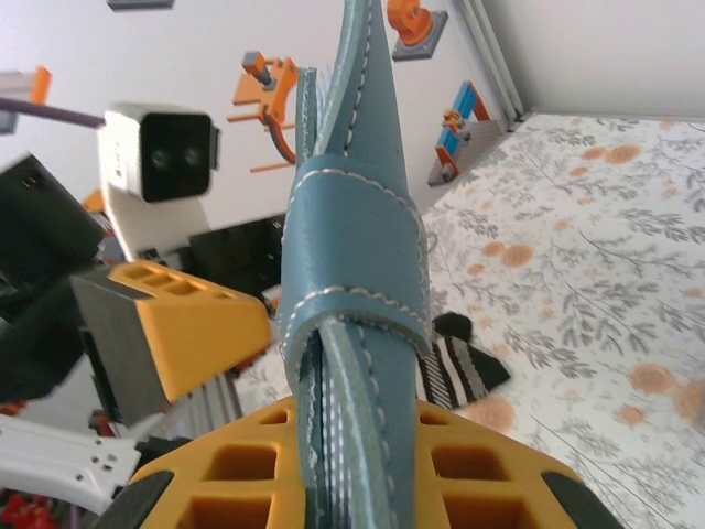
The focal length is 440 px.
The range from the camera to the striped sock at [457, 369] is 0.472 m.
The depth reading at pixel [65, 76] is 0.566 m.
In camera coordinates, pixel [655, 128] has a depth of 0.576 m.
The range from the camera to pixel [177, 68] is 0.613 m.
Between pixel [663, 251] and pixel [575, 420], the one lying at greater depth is pixel [663, 251].
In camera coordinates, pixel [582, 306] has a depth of 0.454 m.
